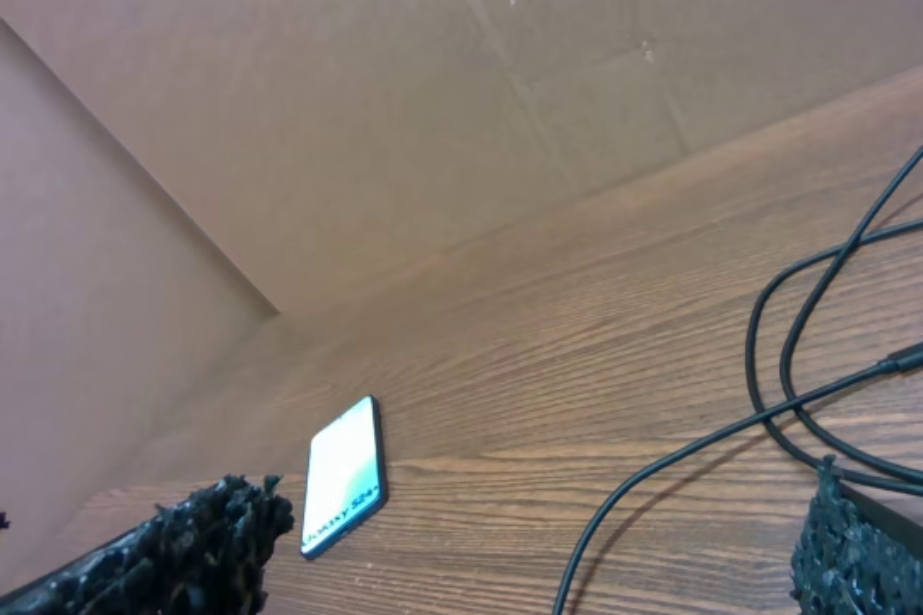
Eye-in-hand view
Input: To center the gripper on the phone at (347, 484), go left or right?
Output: left
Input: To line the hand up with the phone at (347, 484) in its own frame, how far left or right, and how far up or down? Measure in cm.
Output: 15.6 cm left, 24.1 cm down
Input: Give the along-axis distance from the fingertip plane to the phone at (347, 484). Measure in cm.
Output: 26.8 cm
